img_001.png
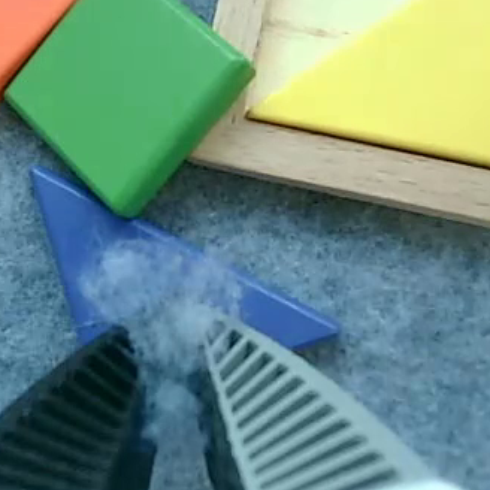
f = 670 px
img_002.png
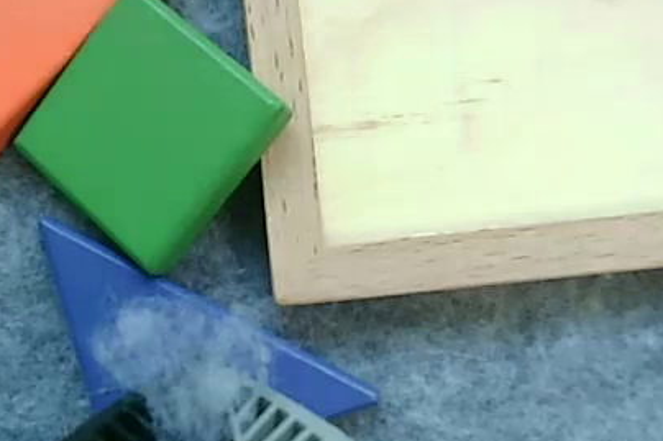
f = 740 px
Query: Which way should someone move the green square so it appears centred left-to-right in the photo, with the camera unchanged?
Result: right
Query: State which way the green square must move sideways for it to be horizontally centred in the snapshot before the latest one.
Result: right
